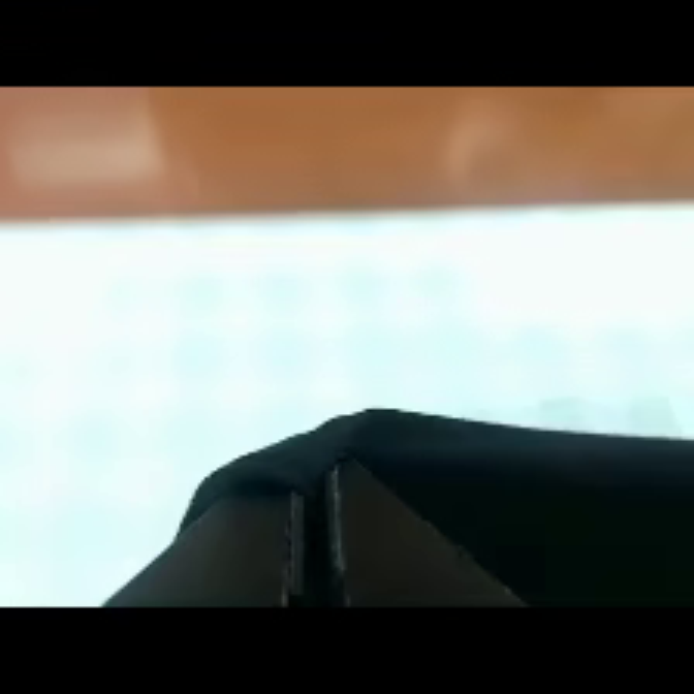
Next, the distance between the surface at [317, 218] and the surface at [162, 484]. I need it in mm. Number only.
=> 299
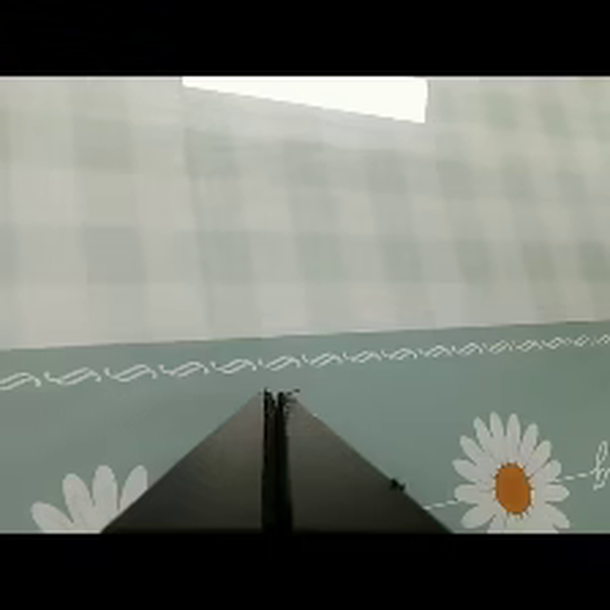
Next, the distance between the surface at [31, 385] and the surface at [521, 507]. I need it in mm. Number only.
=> 369
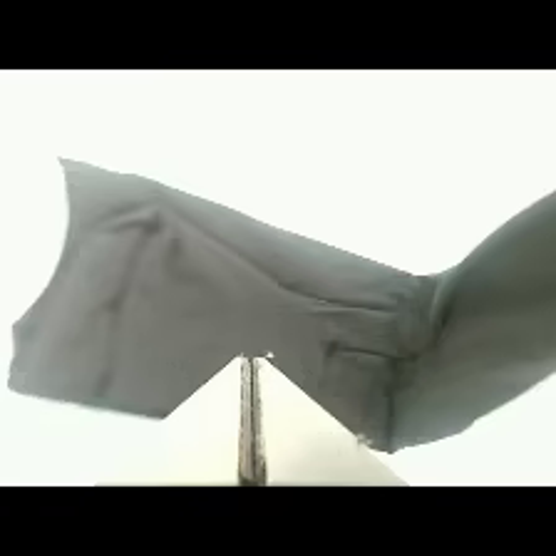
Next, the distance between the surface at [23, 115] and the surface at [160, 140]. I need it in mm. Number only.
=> 99
